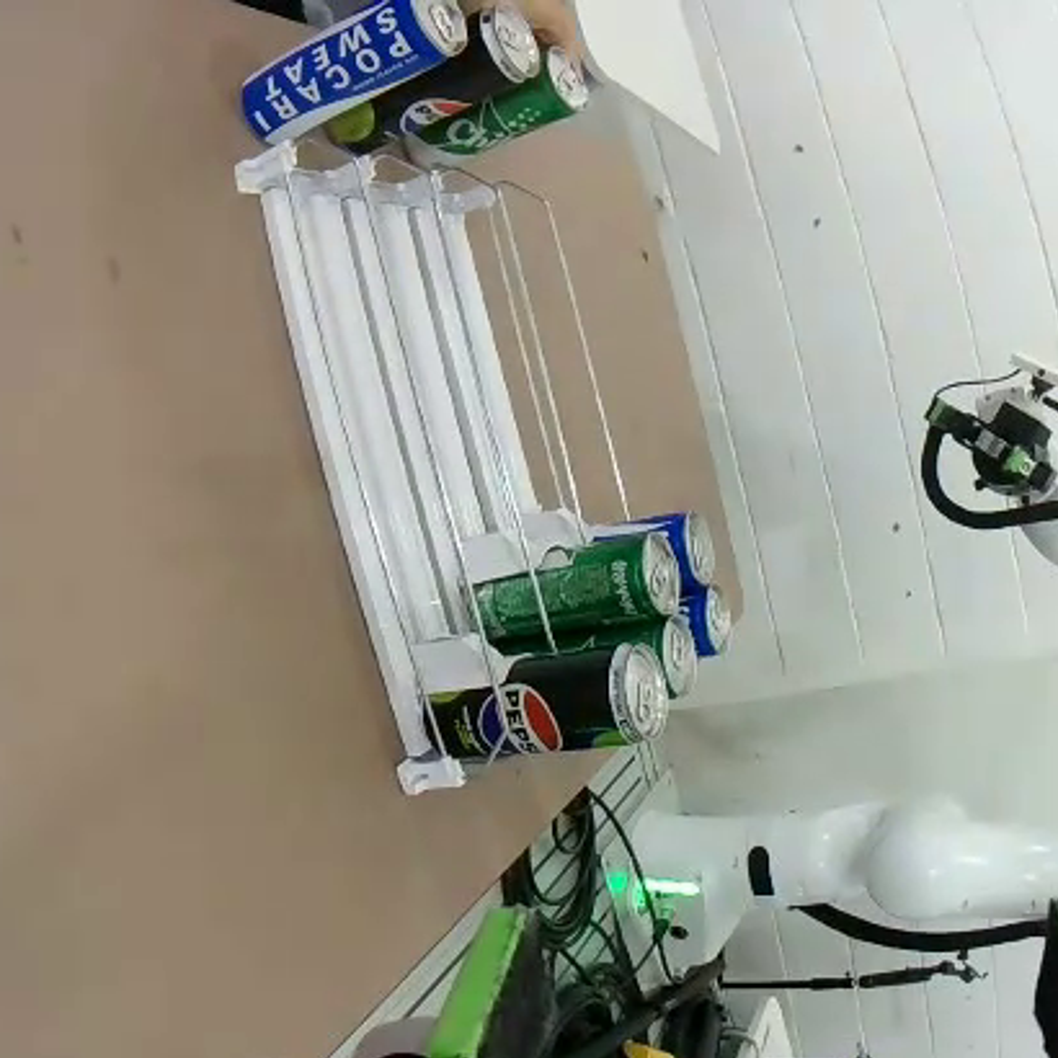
Q: In a horizontally flipped copy of this image, which side of the blue can @ (396, 39) would the black can @ (597, 698) be on, right or left?
A: left
Q: If y coordinates were measured upward from the bottom edge of the photo, which of the blue can @ (396, 39) or the green can @ (615, 581) would have the larger y?
A: the blue can
Q: If we keep only the pixel columns to the right of the blue can @ (396, 39)'s center, is the green can @ (615, 581)'s center kept?
A: yes
